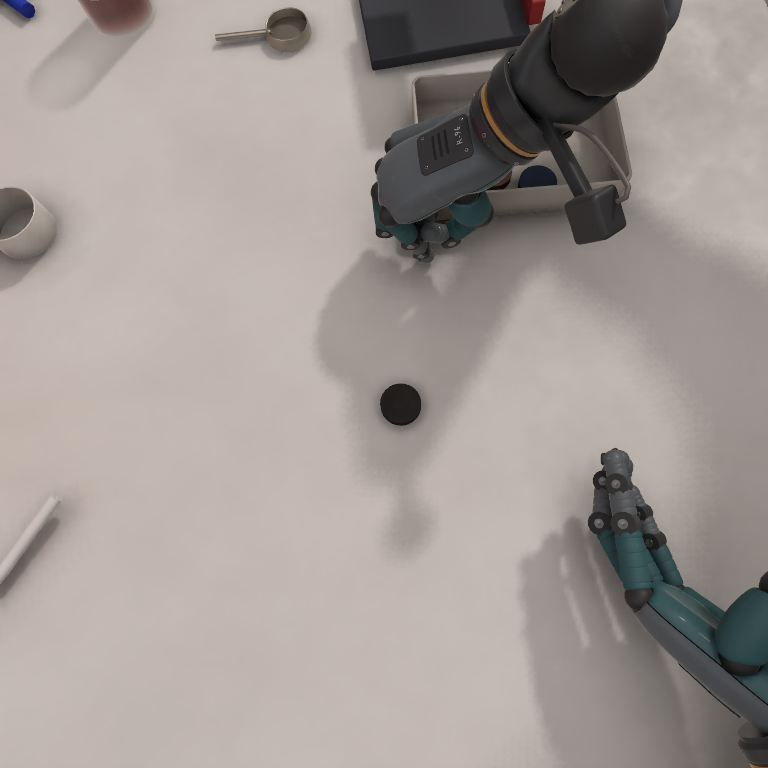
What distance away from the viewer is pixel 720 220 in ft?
1.747

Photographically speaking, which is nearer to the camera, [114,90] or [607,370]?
[607,370]

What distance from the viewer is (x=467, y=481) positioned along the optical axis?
0.478 metres

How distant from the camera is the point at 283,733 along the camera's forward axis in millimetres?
433

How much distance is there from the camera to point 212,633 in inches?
17.93

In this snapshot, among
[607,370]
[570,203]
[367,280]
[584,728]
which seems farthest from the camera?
[367,280]

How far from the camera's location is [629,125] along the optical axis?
566mm

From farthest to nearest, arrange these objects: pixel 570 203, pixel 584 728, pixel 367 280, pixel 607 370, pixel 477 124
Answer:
pixel 367 280 > pixel 607 370 > pixel 584 728 > pixel 477 124 > pixel 570 203

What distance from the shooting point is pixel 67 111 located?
0.607 meters

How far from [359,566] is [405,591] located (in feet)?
0.131

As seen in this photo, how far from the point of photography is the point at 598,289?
0.520 metres

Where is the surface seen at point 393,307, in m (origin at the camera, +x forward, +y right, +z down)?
(0.525, 0.008, -0.067)

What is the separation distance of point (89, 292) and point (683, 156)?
562 millimetres

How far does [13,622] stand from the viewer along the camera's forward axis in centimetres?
46.6

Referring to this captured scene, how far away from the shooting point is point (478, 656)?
44.1 centimetres

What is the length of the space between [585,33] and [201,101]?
0.416 metres

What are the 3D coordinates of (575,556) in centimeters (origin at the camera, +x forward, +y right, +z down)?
(45.7, 14.7, 13.2)

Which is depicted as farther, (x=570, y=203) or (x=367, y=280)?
(x=367, y=280)

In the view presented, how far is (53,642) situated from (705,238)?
635 millimetres

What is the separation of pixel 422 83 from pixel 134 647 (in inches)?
21.24

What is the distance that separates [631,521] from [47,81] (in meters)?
0.690

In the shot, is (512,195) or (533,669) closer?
(533,669)

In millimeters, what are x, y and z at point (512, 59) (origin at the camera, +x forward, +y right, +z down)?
(366, 79, -199)
